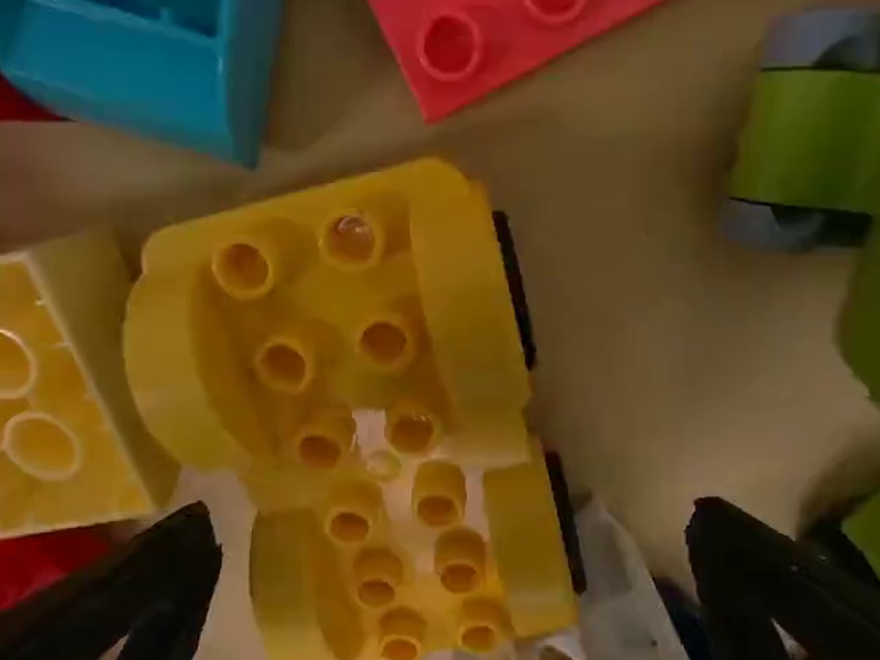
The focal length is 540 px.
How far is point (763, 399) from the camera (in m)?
0.11
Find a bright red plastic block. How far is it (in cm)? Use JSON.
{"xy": [459, 48], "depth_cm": 8.1}
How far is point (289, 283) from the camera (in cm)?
8.3
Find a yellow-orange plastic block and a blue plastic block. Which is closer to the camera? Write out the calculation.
Yellow-orange plastic block: pixel (80, 459), depth ≈ 9.4 cm
Blue plastic block: pixel (167, 69), depth ≈ 7.2 cm
Comparison: 7.2 < 9.4
Closer to the camera: blue plastic block
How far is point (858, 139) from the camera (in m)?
0.07
